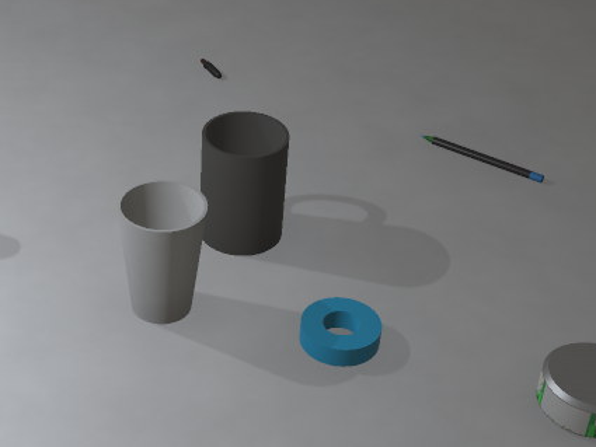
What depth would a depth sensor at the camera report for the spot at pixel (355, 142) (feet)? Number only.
4.5

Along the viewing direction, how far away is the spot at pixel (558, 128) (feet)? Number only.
4.7

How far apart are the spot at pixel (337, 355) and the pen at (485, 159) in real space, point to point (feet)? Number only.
1.2

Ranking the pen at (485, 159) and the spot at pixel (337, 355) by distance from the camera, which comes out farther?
pen at (485, 159)

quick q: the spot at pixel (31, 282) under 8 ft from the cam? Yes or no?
Yes

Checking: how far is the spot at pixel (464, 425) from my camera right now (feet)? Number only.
3.4

